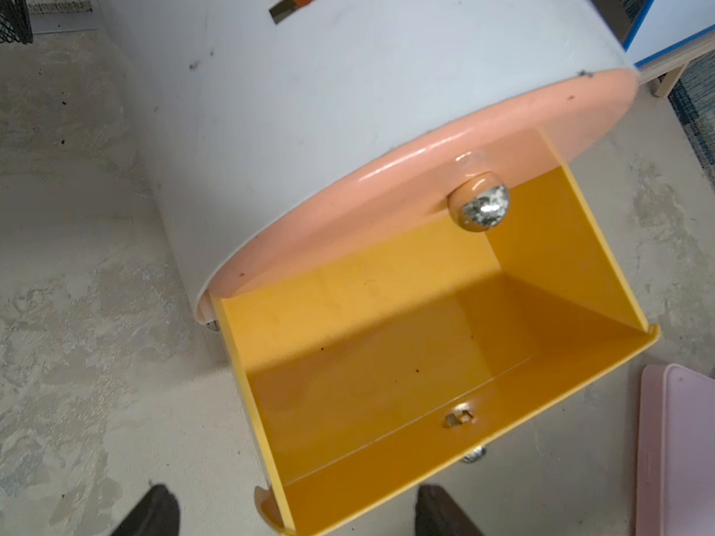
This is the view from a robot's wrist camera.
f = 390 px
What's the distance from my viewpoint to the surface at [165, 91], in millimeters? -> Maybe 143 millimeters.
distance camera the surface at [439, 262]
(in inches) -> The depth is 11.7 inches.
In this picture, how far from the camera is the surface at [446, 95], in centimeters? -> Roughly 12.2 centimeters from the viewpoint.
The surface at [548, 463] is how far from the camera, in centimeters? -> Maybe 39.1 centimeters.
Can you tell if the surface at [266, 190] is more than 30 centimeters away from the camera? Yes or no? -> no
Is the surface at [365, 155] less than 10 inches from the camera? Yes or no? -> yes
